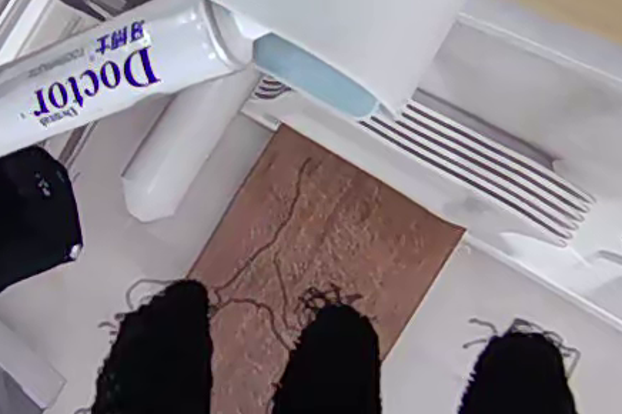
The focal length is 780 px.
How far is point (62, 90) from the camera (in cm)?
28.5
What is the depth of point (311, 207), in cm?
59.0
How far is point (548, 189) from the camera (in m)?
0.50
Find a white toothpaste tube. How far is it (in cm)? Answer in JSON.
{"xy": [163, 49], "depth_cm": 26.7}
